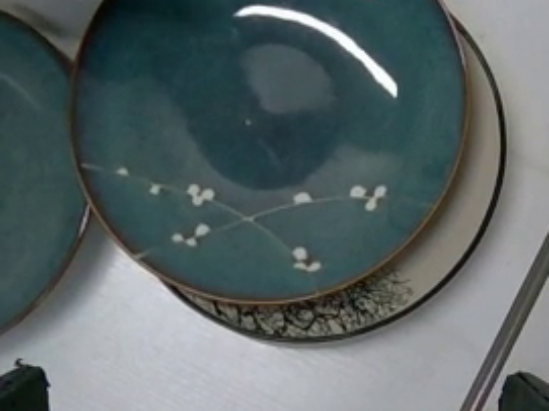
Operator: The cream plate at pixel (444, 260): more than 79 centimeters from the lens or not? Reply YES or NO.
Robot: NO
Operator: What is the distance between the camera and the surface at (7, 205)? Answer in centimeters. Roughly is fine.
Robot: It's roughly 47 centimeters from the lens.
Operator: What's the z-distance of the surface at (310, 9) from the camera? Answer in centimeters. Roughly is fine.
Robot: The depth is 45 centimeters.
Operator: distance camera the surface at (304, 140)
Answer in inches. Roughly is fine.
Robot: 17 inches.
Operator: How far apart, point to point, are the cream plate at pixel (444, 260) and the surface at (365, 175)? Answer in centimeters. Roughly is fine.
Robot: My estimate is 6 centimeters.
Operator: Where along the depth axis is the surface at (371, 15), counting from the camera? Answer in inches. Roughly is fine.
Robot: That's 18 inches.
